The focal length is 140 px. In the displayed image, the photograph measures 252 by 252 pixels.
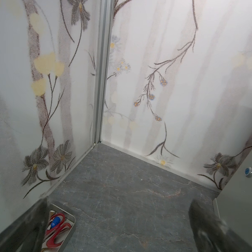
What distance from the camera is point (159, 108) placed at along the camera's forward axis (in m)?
0.535

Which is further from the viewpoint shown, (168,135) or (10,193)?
(168,135)

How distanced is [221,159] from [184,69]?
13.24 inches

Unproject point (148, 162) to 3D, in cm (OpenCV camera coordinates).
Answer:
(9.3, 14.1, 58.6)

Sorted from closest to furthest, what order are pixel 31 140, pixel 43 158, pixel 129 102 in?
pixel 31 140 < pixel 43 158 < pixel 129 102

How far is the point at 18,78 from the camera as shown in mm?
265

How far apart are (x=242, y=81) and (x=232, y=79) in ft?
0.085

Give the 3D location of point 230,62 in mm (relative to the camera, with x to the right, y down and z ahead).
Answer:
(299, -172, 421)

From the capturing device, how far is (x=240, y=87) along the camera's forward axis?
437mm

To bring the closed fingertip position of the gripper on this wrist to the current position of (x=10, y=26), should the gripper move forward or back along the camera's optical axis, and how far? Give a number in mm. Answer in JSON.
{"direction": "forward", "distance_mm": 133}

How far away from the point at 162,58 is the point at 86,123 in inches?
14.10

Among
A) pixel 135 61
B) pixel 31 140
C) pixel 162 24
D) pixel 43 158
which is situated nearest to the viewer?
pixel 31 140

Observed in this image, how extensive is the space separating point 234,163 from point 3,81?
0.703m

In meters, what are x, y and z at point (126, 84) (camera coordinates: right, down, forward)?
(0.001, -0.147, 0.538)

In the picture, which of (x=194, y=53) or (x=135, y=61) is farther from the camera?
(x=135, y=61)

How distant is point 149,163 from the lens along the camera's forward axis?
0.587 metres

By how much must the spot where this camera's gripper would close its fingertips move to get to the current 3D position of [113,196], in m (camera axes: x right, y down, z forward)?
(-0.033, 0.152, 0.339)

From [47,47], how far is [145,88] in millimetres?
331

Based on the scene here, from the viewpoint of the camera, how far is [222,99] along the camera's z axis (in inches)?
18.27

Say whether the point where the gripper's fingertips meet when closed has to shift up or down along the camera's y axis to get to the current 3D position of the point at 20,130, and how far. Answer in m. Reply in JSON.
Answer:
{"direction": "up", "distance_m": 0.039}

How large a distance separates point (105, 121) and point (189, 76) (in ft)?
1.201

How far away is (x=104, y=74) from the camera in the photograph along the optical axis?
1.729 feet

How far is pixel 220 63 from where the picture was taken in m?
0.428

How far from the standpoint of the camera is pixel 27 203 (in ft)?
1.255

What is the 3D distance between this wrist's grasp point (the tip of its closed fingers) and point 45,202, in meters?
0.047

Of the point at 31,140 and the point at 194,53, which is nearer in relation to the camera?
the point at 31,140

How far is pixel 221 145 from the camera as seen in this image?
0.517 m
